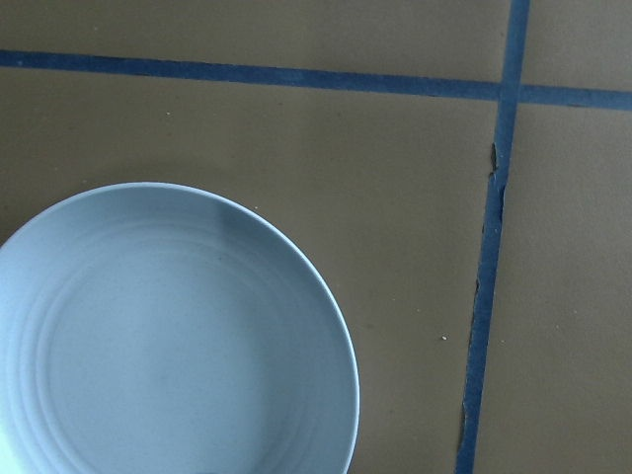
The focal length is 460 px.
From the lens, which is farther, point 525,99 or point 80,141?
point 80,141

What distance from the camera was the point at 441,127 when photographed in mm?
264

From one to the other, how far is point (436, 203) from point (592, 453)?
0.174 metres

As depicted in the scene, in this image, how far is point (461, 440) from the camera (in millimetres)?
273

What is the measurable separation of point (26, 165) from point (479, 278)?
0.941ft

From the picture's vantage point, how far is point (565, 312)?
26.4 cm

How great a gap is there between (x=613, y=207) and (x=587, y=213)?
0.015 meters

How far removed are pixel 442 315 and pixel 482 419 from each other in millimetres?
67

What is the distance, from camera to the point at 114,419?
27.2 cm

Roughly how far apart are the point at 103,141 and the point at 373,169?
167mm

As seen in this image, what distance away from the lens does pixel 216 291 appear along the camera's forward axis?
271 millimetres

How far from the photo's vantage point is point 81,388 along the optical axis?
0.271 metres

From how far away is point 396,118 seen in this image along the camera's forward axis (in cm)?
26.6

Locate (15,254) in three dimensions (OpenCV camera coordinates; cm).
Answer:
(-16.6, 1.1, 25.1)

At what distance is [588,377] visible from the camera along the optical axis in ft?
0.870

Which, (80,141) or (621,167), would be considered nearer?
(621,167)

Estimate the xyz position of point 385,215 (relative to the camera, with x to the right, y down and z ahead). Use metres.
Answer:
(0.041, -0.012, 0.269)

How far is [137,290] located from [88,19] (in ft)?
0.555

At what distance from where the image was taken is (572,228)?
261 millimetres

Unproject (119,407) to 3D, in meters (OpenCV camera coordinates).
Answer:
(-0.118, 0.103, 0.272)
